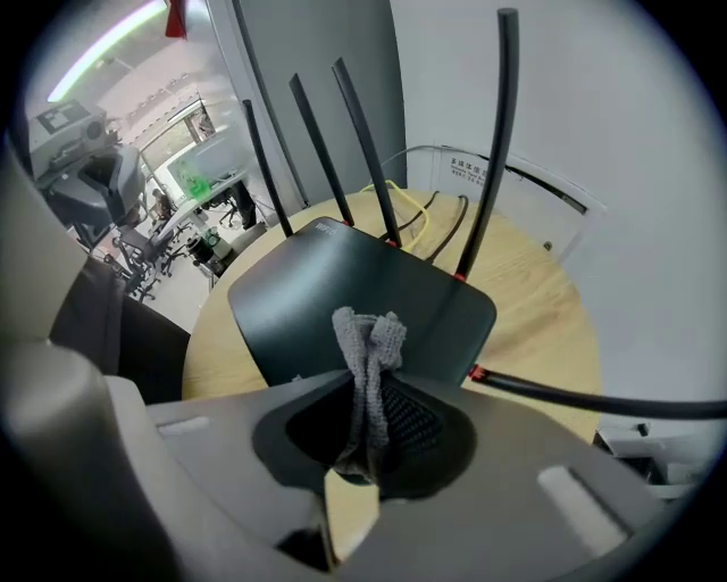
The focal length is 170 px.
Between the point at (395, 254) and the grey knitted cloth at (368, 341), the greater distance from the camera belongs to the point at (395, 254).
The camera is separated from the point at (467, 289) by 5.2 in.
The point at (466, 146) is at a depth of 9.3 in.
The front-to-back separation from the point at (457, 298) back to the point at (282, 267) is 2.2 in.
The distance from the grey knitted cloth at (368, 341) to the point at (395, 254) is 3.8 in.
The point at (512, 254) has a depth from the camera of 7.8 in.
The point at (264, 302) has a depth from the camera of 6.4 in.
